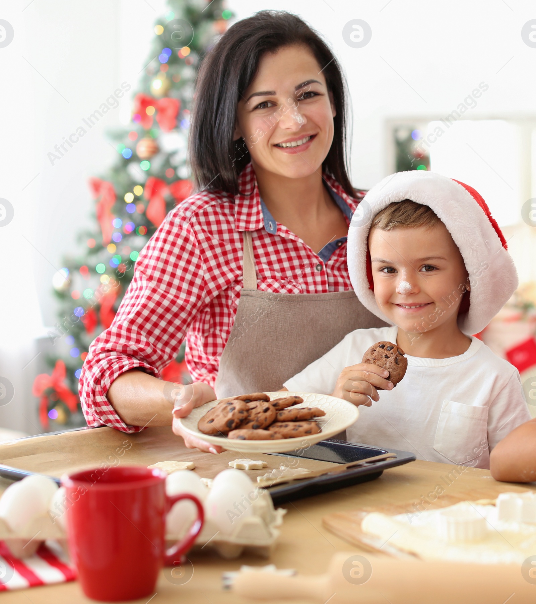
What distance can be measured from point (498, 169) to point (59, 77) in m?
2.88

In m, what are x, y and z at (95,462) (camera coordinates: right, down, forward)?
(-0.32, 0.30, 1.18)

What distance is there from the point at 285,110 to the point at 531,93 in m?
3.05

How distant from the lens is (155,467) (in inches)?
42.7

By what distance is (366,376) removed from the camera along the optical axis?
1.32 metres

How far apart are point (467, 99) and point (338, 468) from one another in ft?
11.8

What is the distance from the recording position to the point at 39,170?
13.3ft

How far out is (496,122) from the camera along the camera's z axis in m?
4.13

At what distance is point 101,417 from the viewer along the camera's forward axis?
1421mm

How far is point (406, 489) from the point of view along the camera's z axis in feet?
3.30

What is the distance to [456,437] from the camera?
1.40 m

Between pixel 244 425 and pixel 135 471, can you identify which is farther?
pixel 244 425

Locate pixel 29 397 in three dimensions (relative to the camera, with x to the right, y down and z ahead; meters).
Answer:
(-1.48, 0.59, 3.97)

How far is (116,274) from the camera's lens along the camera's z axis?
332cm

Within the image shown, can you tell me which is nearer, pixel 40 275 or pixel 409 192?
pixel 409 192

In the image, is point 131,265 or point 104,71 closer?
point 131,265

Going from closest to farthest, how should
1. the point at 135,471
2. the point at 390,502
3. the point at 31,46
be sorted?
the point at 135,471 → the point at 390,502 → the point at 31,46

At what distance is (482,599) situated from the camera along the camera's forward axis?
1.92ft

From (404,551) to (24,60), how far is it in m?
3.99

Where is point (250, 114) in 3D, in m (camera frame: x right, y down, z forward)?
(-0.05, -0.50, 1.72)

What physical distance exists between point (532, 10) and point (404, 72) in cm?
85

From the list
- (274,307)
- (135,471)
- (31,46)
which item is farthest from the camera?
(31,46)

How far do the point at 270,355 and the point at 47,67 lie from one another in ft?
10.5
